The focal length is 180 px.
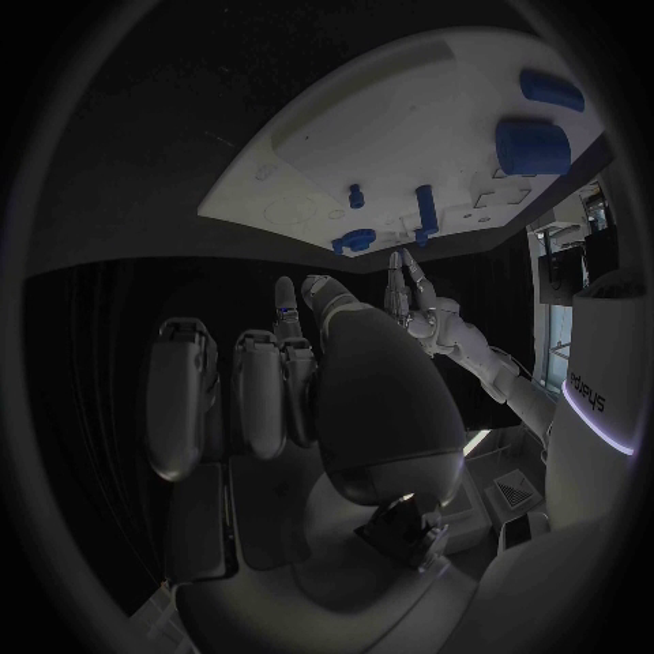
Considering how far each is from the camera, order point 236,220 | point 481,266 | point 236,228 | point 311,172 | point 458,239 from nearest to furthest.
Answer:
point 311,172 < point 236,220 < point 236,228 < point 458,239 < point 481,266

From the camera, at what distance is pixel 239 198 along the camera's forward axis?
0.15 meters

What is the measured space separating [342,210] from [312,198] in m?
0.05

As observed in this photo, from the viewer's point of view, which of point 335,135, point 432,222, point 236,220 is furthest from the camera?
point 236,220

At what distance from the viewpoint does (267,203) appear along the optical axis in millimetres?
169

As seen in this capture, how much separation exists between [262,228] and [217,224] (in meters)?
0.06

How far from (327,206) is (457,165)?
0.14 metres

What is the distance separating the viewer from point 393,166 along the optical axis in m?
0.12

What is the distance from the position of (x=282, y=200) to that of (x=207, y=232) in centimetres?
11.1

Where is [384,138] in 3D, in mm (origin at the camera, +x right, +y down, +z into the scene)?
(40, -95, 89)

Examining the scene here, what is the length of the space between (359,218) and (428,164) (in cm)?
13.7

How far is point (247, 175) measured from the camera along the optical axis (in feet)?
0.40

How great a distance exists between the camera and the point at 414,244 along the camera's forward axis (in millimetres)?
412

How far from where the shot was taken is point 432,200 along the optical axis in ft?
0.47

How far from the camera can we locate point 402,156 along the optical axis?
0.10 m

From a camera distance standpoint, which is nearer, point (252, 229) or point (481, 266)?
point (252, 229)

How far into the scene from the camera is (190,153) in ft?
0.28

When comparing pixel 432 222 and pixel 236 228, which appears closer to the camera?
pixel 432 222

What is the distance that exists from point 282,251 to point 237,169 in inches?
9.31

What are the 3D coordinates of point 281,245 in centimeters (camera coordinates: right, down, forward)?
(-7.4, -11.7, 31.5)

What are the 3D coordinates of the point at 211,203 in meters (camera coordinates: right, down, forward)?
(-0.105, -0.093, 0.140)

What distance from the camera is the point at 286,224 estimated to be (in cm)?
22.4

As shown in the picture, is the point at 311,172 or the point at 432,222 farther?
the point at 432,222
